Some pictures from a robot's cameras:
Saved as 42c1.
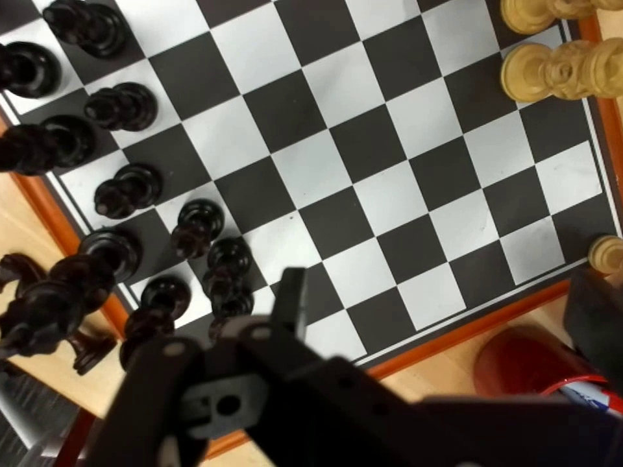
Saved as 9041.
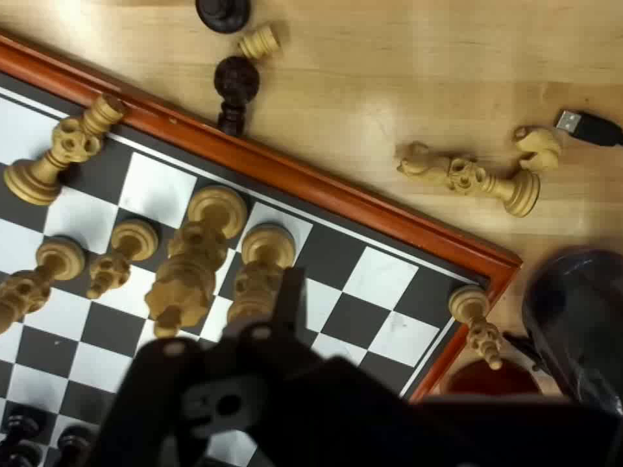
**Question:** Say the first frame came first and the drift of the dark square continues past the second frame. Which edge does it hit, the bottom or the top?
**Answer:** the bottom

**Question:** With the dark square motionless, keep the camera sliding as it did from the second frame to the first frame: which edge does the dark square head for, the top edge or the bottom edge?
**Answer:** the top edge

